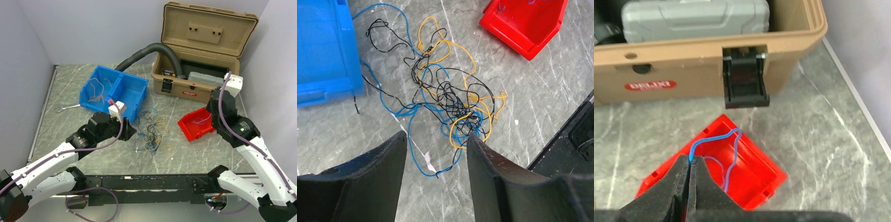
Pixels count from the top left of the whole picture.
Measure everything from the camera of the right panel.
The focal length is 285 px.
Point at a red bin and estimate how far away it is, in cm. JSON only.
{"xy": [746, 167], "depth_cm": 43.7}
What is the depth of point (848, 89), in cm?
47.6
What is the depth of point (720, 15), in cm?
37.3
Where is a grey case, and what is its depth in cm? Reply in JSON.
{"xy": [693, 12], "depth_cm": 37.2}
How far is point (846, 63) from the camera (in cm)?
51.6
